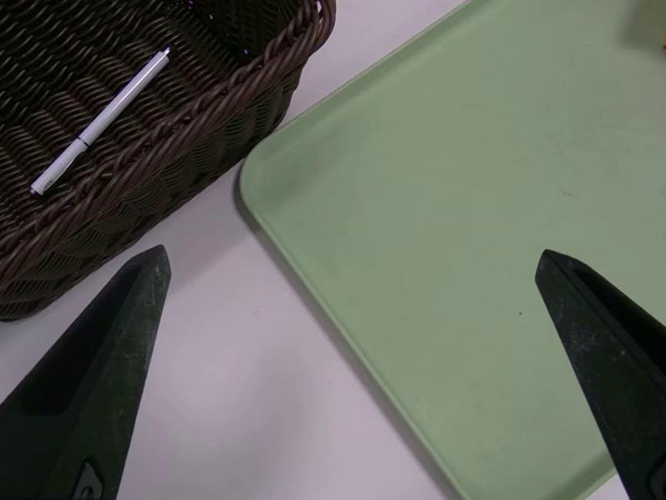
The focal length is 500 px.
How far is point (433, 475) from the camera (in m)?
0.262
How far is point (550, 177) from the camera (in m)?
0.299
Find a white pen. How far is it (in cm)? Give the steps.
Position in the image: (103, 118)
Edges: (33, 193), (169, 51)
Apparent span = sqrt((169 - 33)^2 + (193 - 51)^2) = 197 px
Physical span ≈ 13.4 cm
Distance from the camera = focal length * physical span / apparent span = 500 * 13.4 / 197 = 34.0 cm
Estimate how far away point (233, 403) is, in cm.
28.8
